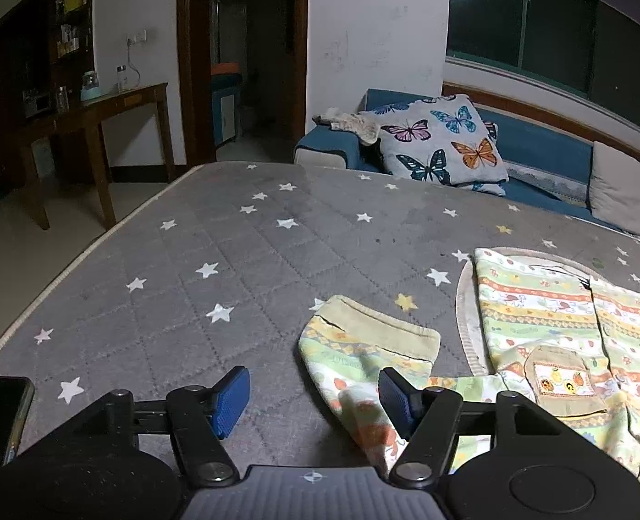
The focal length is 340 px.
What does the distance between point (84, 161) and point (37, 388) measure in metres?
3.028

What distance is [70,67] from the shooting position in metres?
1.932

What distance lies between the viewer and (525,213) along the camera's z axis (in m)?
0.508

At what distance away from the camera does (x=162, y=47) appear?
177.5 centimetres

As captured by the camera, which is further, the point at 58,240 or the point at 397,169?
the point at 58,240

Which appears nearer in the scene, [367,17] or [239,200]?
[239,200]

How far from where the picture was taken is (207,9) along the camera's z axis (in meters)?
1.808

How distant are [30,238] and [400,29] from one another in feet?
8.774

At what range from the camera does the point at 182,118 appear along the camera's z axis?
2.058 metres

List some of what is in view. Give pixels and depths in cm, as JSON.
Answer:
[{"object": "ribbed khaki cuff", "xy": [371, 340], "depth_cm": 26.6}]

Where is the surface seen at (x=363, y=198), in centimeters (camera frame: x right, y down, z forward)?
(6.5, -9.2, 50.1)

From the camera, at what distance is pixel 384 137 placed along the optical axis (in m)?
1.450

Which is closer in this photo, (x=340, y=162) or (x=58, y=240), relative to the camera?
(x=340, y=162)

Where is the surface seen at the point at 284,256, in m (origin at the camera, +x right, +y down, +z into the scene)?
(-0.039, -0.004, 0.366)

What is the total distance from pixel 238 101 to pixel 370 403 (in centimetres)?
350.2

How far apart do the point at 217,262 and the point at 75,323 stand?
166mm

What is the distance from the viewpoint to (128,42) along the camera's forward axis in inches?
69.17

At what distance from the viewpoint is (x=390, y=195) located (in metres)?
0.517
